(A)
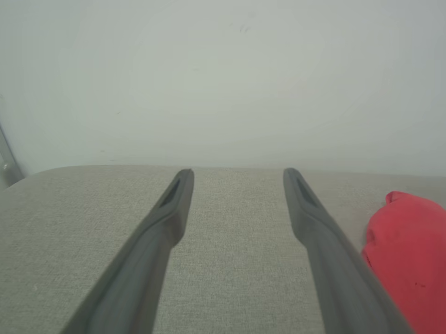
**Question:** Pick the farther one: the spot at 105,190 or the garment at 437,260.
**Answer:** spot at 105,190

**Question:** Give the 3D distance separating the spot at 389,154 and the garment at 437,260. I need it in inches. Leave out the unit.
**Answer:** 20.8

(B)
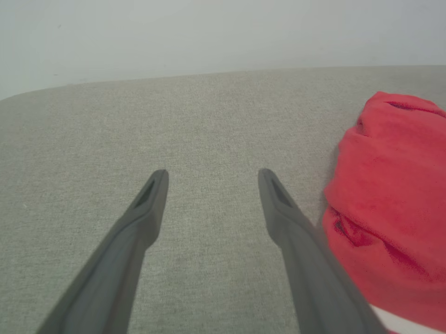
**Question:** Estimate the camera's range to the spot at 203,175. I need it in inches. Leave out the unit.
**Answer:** 9.2

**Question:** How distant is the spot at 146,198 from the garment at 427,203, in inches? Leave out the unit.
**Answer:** 7.6

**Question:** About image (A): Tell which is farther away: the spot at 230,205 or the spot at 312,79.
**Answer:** spot at 312,79

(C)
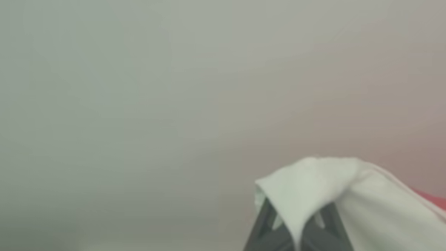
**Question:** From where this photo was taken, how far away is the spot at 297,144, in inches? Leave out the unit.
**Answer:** 13.5

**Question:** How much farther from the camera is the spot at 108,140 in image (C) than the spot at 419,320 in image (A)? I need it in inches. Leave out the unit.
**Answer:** 8.7

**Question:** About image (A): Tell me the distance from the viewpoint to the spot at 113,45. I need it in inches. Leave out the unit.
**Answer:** 21.1

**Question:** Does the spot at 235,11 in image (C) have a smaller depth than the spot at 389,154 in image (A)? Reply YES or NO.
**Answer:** YES

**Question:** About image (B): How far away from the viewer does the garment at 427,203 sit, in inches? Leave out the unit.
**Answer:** 6.4

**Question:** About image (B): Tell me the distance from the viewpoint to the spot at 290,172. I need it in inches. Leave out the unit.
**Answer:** 9.3

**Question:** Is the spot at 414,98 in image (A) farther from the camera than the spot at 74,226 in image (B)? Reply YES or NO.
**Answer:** YES

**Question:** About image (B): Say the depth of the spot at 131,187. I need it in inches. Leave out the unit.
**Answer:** 8.9

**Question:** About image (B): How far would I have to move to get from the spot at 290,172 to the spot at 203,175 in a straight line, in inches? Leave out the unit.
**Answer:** 3.5

